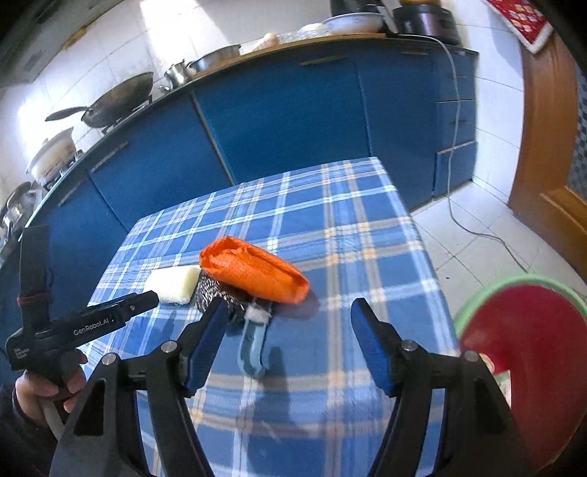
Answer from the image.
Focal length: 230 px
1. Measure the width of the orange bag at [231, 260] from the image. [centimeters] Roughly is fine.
About 3 centimeters.
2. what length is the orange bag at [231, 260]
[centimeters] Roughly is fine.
About 9 centimeters.
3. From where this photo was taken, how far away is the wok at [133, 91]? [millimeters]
About 484 millimeters.
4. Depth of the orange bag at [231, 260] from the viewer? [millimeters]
About 160 millimeters.
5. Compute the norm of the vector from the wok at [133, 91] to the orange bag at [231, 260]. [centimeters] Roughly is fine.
About 78 centimeters.
